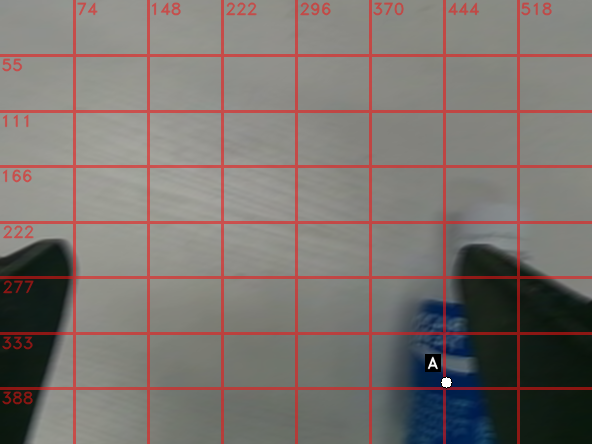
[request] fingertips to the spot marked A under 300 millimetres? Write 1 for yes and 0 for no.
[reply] 1
